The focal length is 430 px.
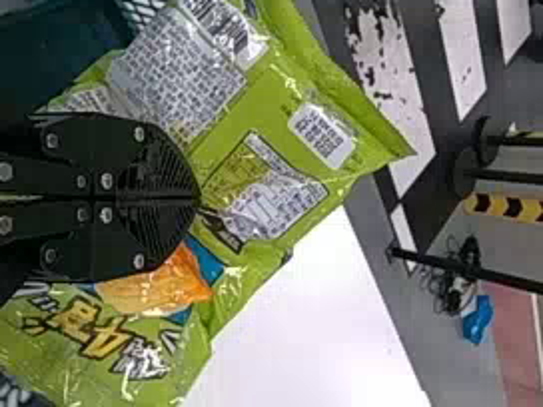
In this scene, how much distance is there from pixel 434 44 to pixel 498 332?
8.167 feet

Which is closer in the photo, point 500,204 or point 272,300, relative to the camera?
point 272,300

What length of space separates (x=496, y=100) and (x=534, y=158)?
462mm

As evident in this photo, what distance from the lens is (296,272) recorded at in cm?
60.0

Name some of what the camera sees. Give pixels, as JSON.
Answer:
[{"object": "crinkled bag", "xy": [274, 88]}]

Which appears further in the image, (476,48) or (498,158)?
(498,158)

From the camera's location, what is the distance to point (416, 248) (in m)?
2.286

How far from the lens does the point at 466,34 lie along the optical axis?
7.606 feet

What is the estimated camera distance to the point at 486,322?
2887mm

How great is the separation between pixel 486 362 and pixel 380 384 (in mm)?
3054

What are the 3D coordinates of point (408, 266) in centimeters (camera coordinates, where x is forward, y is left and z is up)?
(224.4, -73.2, -33.6)

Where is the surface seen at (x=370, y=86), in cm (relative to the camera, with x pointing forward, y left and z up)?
(182.8, -42.9, 50.7)

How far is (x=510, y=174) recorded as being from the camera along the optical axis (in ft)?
7.368

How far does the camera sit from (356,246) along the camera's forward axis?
67.9cm

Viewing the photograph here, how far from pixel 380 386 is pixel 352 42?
1358 mm

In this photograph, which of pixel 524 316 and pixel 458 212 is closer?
pixel 458 212

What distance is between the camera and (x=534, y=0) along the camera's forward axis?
2.913 meters

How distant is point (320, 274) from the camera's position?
63.5 cm
